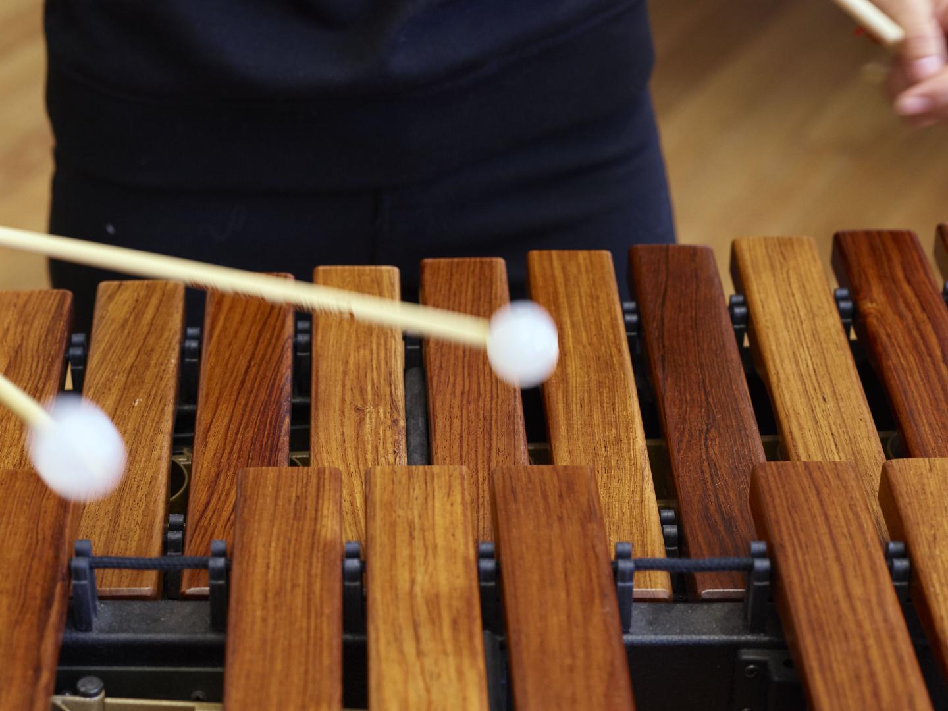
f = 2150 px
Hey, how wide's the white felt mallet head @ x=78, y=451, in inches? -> My estimate is 1.5 in.
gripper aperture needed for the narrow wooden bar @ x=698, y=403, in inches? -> I'd say 1.7 in.
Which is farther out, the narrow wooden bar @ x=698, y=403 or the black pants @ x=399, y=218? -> It's the black pants.
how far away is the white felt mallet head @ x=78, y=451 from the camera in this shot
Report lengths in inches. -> Close to 35.7 in.
